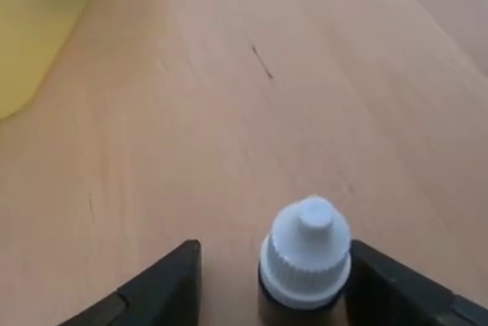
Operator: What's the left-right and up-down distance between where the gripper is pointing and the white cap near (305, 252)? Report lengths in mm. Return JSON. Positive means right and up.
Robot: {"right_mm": 1, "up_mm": 23}
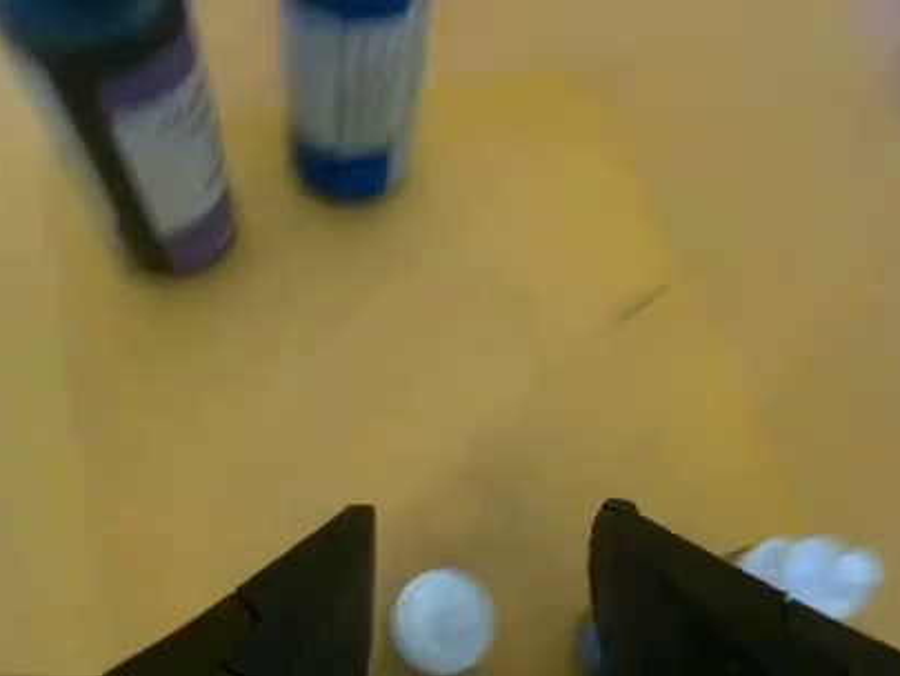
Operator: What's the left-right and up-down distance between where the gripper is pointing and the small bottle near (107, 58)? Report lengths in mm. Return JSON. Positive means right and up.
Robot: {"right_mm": -58, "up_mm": 70}
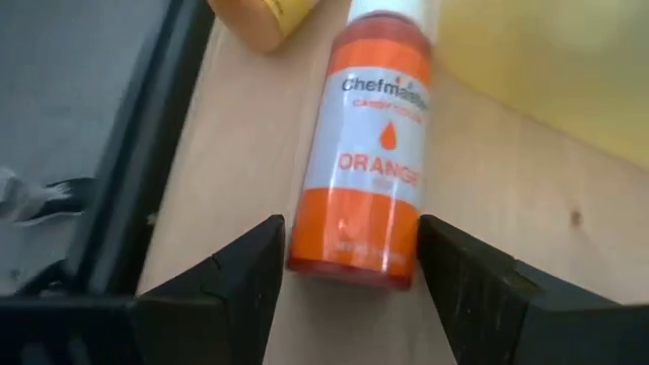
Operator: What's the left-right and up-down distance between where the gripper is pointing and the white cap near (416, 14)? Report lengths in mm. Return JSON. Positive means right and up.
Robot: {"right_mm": 18, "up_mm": 68}
